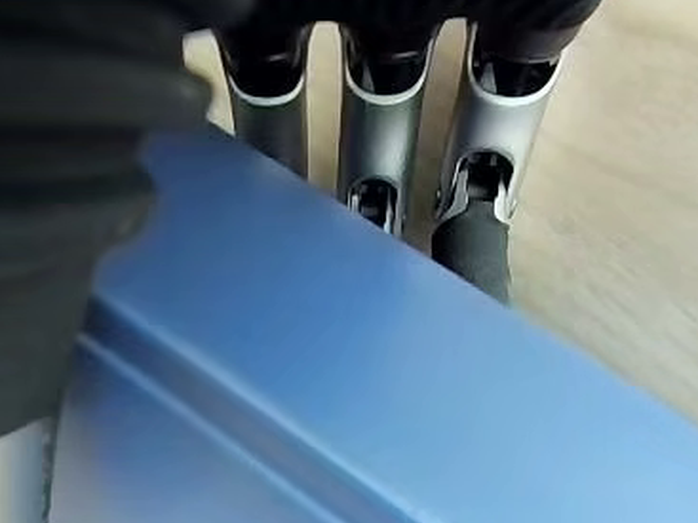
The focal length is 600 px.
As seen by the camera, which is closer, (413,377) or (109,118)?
(109,118)

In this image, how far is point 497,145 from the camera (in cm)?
13.4

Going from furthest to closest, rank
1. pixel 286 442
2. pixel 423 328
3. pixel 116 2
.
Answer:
pixel 423 328 → pixel 286 442 → pixel 116 2

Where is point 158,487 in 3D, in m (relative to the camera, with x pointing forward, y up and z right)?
(0.092, -0.037, -0.031)

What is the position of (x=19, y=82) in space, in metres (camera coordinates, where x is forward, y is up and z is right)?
(0.047, 0.015, -0.027)

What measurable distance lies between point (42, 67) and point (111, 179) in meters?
0.014

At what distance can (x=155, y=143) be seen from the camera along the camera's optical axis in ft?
0.322

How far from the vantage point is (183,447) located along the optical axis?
0.288 ft

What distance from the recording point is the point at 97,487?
95mm

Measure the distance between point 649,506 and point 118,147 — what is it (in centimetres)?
9.2

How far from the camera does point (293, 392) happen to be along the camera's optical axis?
8.5 cm

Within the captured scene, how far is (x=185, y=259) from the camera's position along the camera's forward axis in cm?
9.0

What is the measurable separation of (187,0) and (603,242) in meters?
0.151

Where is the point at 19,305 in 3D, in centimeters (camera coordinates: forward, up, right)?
(5.7, -0.4, -3.3)

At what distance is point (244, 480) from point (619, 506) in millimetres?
56

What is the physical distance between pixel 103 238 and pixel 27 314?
0.011 metres

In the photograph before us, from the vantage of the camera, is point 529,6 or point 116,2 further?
point 529,6

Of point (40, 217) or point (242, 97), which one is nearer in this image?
point (40, 217)

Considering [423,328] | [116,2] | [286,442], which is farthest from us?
[423,328]

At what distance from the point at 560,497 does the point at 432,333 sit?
0.031 meters

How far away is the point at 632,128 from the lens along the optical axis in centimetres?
17.5

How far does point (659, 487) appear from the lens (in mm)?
101

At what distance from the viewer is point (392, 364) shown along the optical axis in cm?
9.8
